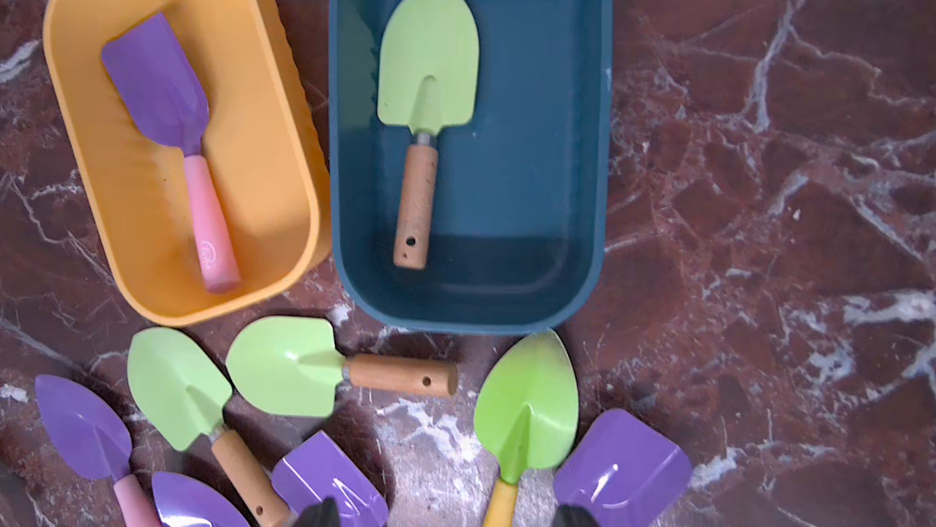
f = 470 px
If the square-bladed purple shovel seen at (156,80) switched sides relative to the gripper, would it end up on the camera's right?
Yes
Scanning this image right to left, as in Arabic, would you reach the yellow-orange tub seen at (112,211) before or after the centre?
After
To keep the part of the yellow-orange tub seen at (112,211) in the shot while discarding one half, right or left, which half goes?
Right
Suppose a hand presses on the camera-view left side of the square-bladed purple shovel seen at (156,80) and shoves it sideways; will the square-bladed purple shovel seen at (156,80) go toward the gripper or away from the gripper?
Toward the gripper
